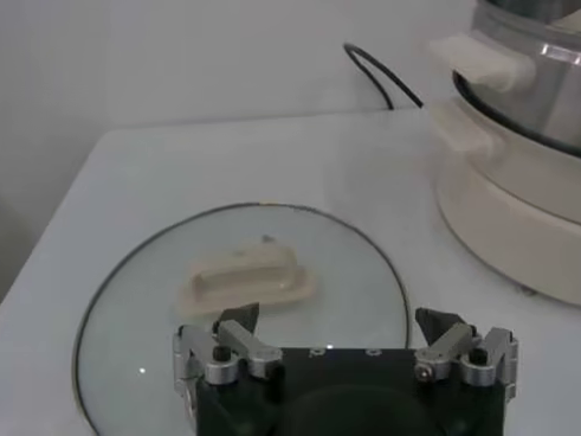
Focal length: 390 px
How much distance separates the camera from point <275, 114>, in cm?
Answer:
It's roughly 63.0 cm from the lens.
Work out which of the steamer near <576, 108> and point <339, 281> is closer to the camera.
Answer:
That would be the steamer near <576, 108>.
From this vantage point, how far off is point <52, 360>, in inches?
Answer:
I'd estimate 13.1 in.
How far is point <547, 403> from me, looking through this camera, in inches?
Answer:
Looks like 11.1 in.
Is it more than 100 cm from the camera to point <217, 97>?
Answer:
no
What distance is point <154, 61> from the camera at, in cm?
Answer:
The depth is 56.2 cm.
